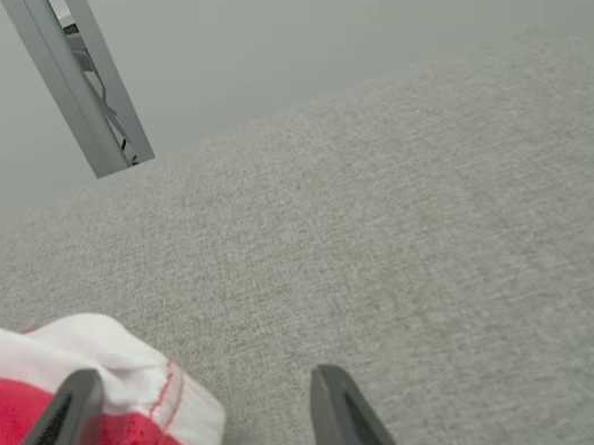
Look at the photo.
From the viewpoint of this shot, is the spot at (182, 281) under 10 centimetres away? (yes/no)
=> no
Which is further into the scene, the spot at (346, 72) or the spot at (570, 424)?
=> the spot at (346, 72)
How far from the camera would you say the spot at (327, 143) is? In centimeters, please. A rough figure will do.
=> 24 centimetres
The spot at (435, 316) is how far from the camera? In centimeters, please. A rough figure will do.
=> 14 centimetres
Depth estimate for the spot at (117, 122), please. In centimeters, please. A rough figure will do.
=> 57 centimetres
Distance of the spot at (110, 243) from the lens? In centimeters, please. A rough figure will do.
=> 21 centimetres
How far does the spot at (327, 143) sit from the spot at (110, 243)? In centimeters, please. A rough figure will do.
=> 9 centimetres
